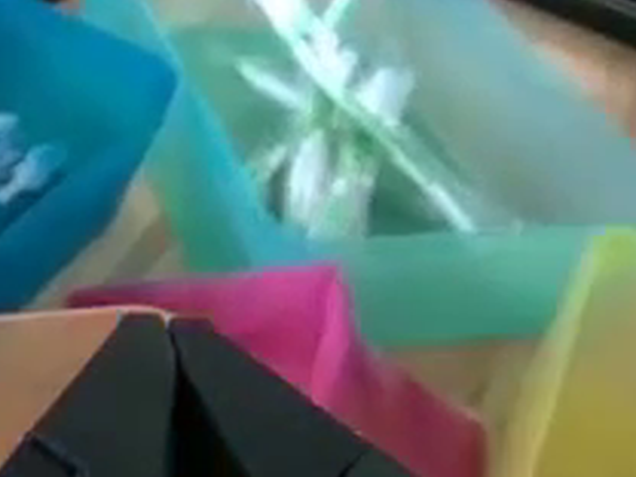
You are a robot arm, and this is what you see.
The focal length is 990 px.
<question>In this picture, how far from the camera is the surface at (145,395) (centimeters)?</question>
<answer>Approximately 8.3 cm.</answer>
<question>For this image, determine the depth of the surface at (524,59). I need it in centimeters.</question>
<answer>49.3 cm from the camera.</answer>
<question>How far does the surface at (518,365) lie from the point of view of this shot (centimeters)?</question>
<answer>It's roughly 42.5 cm from the lens.</answer>
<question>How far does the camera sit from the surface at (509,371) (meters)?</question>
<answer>0.421 m from the camera.</answer>
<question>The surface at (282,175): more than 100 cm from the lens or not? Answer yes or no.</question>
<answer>no</answer>
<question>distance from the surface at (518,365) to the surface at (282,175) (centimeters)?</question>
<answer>They're about 12.1 cm apart.</answer>
